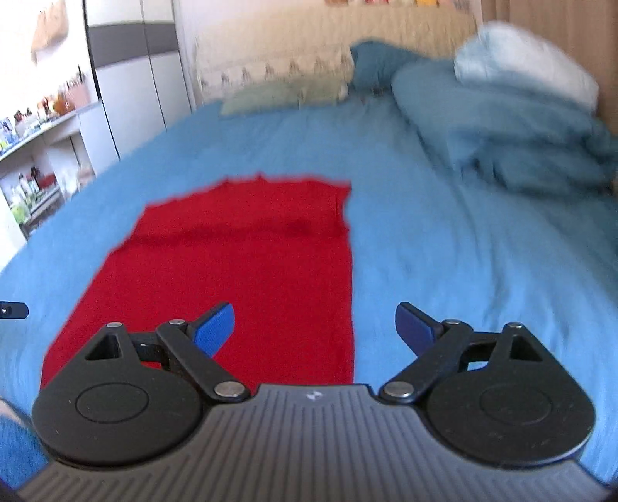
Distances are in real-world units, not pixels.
distance from the spot at pixel (x=331, y=348) to the spot at pixel (x=217, y=337):
0.18m
the spot at pixel (x=513, y=250) camera distance:
0.33m
the spot at pixel (x=110, y=297) depth (from camera):
0.37m
farther from lens, the spot at pixel (x=408, y=17) or the spot at pixel (x=217, y=337):
the spot at pixel (x=408, y=17)
the spot at pixel (x=152, y=62) camera range:
1.20m
est. distance the spot at pixel (x=152, y=62) to the spot at pixel (x=286, y=284):
1.65m
the spot at pixel (x=286, y=284) camera range:
0.35m
